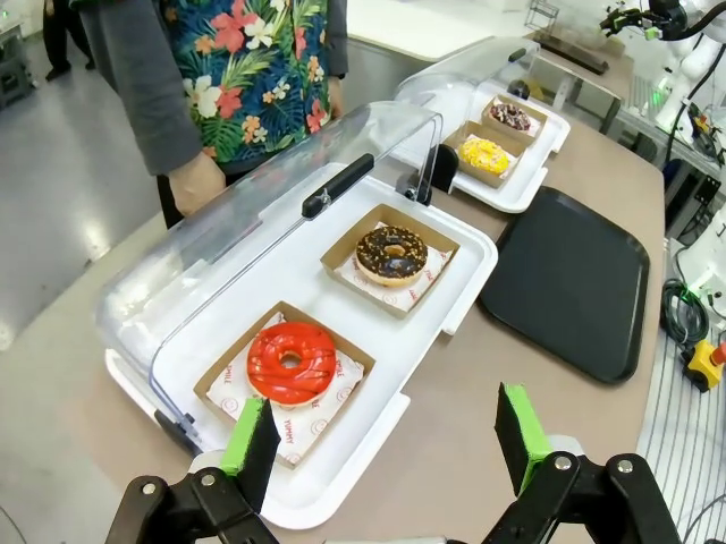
- depth offset point column 699, row 205 relative to point column 137, row 81: 976 millimetres.
- point column 455, row 502 z distance from camera: 371 millimetres.
- lens-to-point column 516, row 18 distance: 1451 millimetres.
